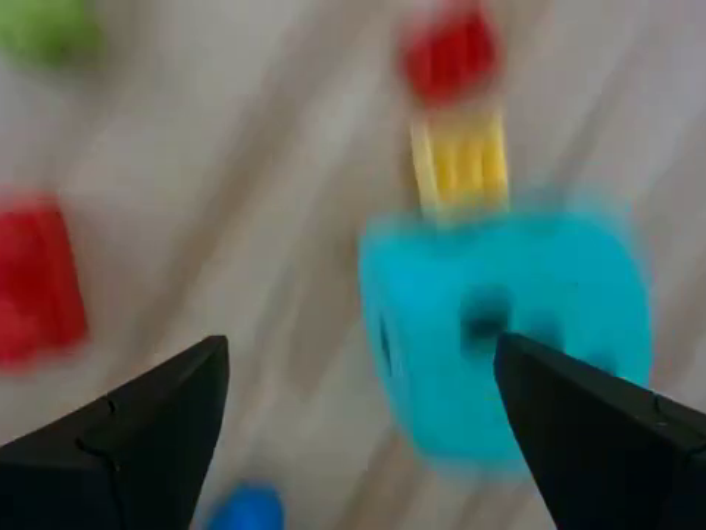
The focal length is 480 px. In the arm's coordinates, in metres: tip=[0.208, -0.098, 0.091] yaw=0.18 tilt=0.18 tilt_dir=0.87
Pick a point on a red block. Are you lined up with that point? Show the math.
Red block: at (6, 243)
Spot straight below the gripper: (314, 257)
Error right in the image ~ -0.108 m
Error up in the image ~ 0.017 m
Image right, in the arm's axes = (cos(yaw), sin(yaw)) = (cos(0.18), sin(0.18)) = (0.984, 0.179)
Image up, in the arm's axes = (-sin(yaw), cos(yaw)) = (-0.179, 0.984)
Move = error right * image right + error up * image up = -0.108 * (0.984, 0.179) + 0.017 * (-0.179, 0.984) = (-0.109, -0.003) m
Target = tip + move = (0.208, -0.098) + (-0.109, -0.003) = (0.099, -0.101) m
Distance to move = sqrt((-0.109)**2 + (-0.003)**2) = 0.109 m
Lined up (within 0.02 m)? 0.109 >= 0.02, so no
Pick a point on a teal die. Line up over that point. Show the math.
Teal die: at (530, 273)
Spot straight below the gripper: (314, 257)
Error right in the image ~ 0.057 m
Error up in the image ~ 0.009 m (as if seen from straight overhead; perspective puts the point's pixel below the landing spot)
Image right, in the arm's axes = (cos(yaw), sin(yaw)) = (cos(0.18), sin(0.18)) = (0.984, 0.179)
Image up, in the arm's axes = (-sin(yaw), cos(yaw)) = (-0.179, 0.984)
Move = error right * image right + error up * image up = 0.057 * (0.984, 0.179) + 0.009 * (-0.179, 0.984) = (0.054, 0.019) m
Target = tip + move = (0.208, -0.098) + (0.054, 0.019) = (0.262, -0.079) m
Distance to move = sqrt(0.054**2 + 0.019**2) = 0.057 m
Lined up before moving (within 0.02 m)? 0.057 >= 0.02, so no
